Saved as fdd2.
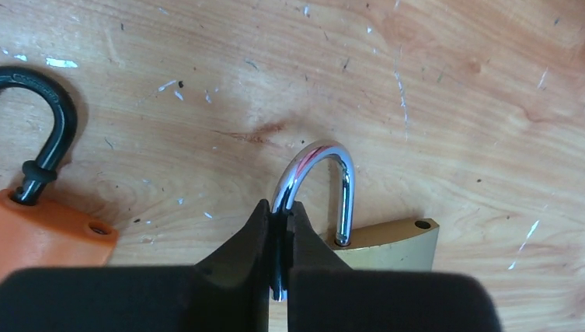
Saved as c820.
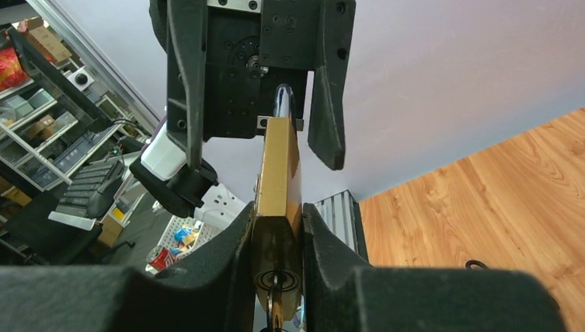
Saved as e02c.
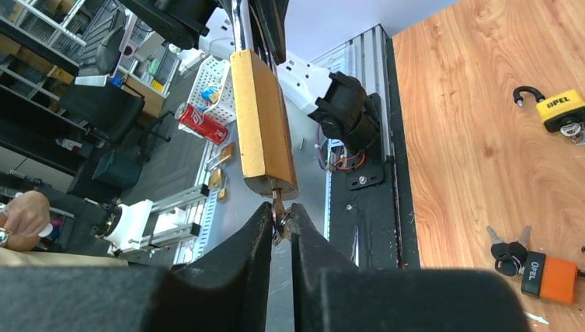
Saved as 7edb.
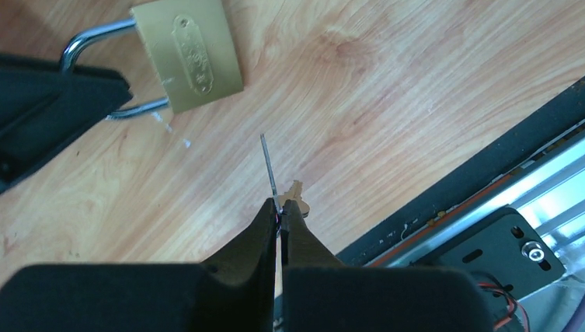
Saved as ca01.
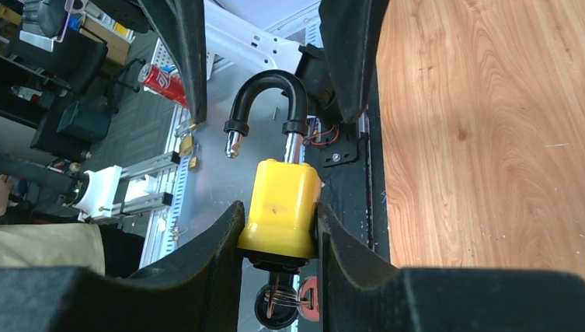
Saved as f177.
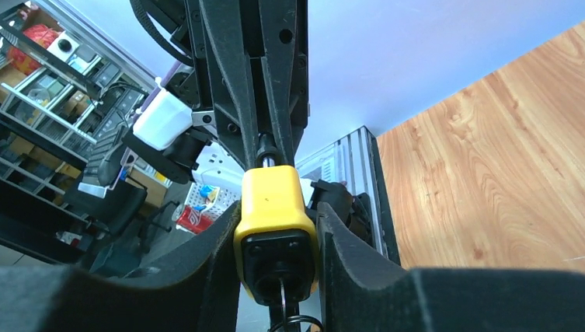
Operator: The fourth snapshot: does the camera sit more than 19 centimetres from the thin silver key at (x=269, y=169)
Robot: yes
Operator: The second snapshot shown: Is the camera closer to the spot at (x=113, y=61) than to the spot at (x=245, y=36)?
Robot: no
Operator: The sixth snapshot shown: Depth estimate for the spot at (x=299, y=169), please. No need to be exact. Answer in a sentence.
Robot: The spot at (x=299, y=169) sits 91 centimetres from the camera.
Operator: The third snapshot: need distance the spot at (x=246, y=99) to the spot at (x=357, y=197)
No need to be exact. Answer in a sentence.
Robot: The distance separating the spot at (x=246, y=99) and the spot at (x=357, y=197) is roughly 46 centimetres.
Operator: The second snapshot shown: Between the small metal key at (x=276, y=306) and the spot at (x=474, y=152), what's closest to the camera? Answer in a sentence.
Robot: For the small metal key at (x=276, y=306) versus the spot at (x=474, y=152), closer to the camera is the small metal key at (x=276, y=306).
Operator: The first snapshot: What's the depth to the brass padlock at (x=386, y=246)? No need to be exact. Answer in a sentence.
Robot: The depth of the brass padlock at (x=386, y=246) is 18 centimetres.
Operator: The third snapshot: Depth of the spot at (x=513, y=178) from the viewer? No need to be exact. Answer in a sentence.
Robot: Along the camera's viewing axis, the spot at (x=513, y=178) is 42 centimetres out.
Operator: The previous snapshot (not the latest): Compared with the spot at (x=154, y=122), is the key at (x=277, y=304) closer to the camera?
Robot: yes
